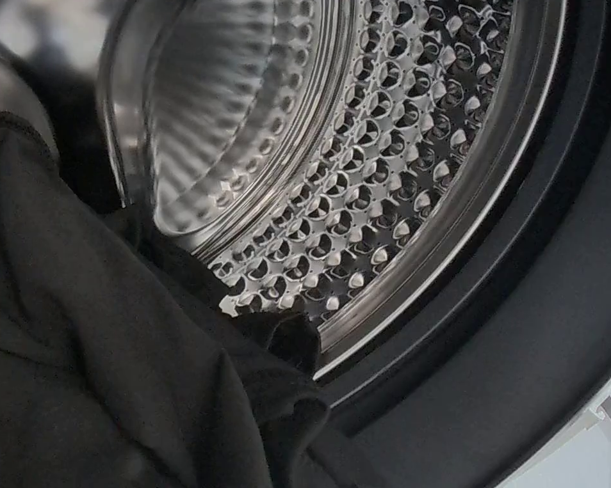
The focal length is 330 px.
Input: Who's closer to the camera, the surface at column 468, row 380 or the drum near column 286, row 83?
Output: The surface at column 468, row 380.
Input: For the log: distance between the drum near column 286, row 83 and the surface at column 468, row 380?
Output: 311 mm.
Input: Can you tell how far the surface at column 166, row 26 is from the camera?
Output: 206 mm.
Input: Tell me how far into the scene the surface at column 369, row 160 sits, measured from the camera.
Output: 315 mm.
